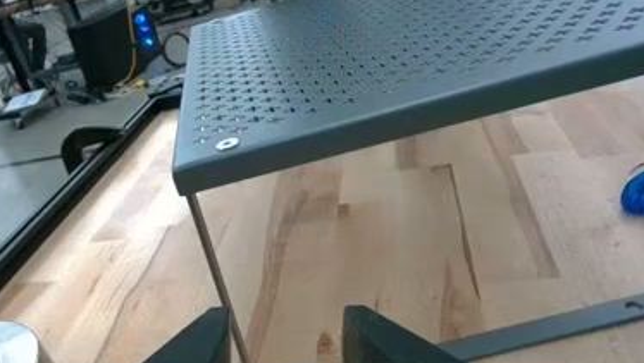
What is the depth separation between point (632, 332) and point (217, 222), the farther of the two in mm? 165 millimeters
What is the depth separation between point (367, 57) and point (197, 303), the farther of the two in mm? 76 millimeters
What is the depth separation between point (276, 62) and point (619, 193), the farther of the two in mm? 79 millimeters
